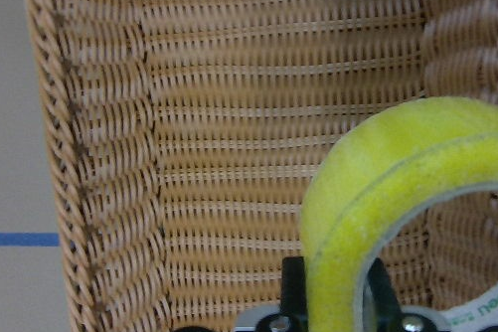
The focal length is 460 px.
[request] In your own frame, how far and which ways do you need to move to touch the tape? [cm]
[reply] About 2.3 cm right, 5.2 cm up and 2.7 cm back.
